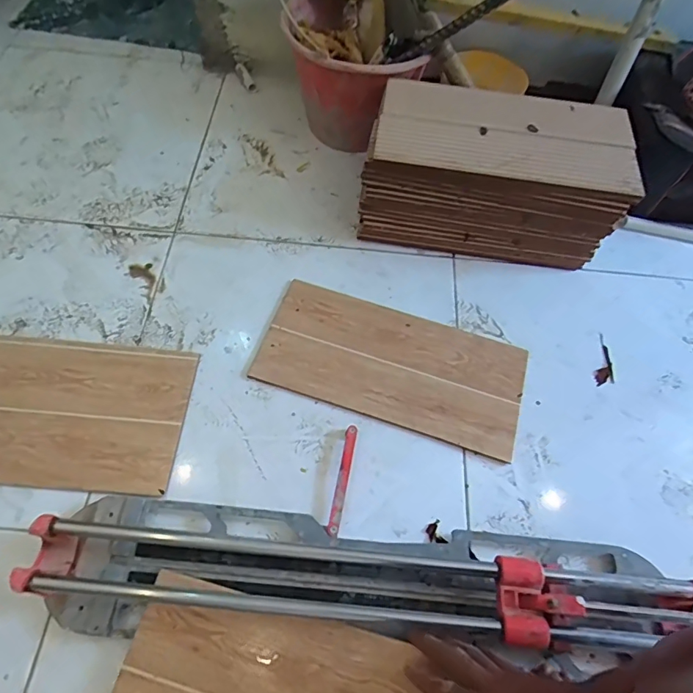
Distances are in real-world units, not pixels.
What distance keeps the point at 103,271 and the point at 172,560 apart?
0.478m

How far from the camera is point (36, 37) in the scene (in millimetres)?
1072

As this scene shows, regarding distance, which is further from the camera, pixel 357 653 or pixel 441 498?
pixel 441 498

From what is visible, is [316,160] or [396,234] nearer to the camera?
[396,234]

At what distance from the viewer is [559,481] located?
0.641 m

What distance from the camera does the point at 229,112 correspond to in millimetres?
975

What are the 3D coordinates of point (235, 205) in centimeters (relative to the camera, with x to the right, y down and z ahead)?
(-20.6, -26.2, 84.9)

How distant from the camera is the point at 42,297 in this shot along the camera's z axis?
0.732 metres

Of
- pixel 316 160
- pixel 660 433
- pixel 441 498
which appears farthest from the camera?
pixel 316 160

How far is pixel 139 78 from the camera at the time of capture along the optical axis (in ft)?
3.349

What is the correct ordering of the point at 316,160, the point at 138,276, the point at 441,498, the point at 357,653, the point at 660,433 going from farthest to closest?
the point at 316,160
the point at 138,276
the point at 660,433
the point at 441,498
the point at 357,653

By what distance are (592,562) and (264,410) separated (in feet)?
1.572

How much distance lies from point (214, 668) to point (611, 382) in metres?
0.665

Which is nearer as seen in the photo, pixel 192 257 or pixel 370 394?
pixel 370 394

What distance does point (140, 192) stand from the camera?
853mm

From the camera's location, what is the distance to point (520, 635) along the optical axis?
1.551 ft

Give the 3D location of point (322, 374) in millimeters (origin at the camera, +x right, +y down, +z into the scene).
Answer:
(-36, 41, 685)

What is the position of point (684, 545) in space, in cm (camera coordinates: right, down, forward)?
(45.1, 26.5, 61.1)

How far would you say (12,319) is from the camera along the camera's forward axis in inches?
27.94

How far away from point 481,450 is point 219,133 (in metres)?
0.795

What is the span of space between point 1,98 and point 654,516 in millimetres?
1414

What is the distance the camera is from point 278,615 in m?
0.504

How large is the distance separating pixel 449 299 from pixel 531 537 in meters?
0.387
